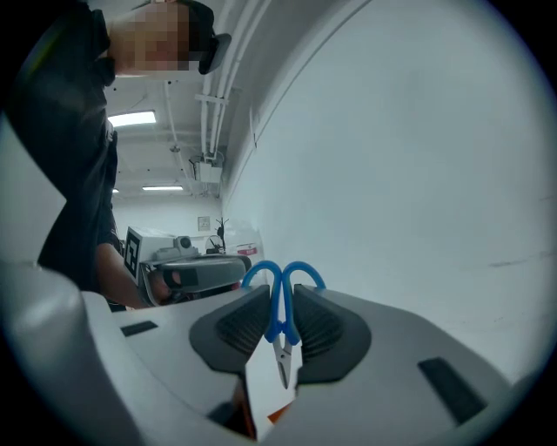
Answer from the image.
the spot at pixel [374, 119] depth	1.0 feet.
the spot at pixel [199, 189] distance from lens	13.2 feet.
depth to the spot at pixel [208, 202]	15.2 feet.
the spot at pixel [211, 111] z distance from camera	4.8 feet.
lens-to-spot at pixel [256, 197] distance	4.0 feet.
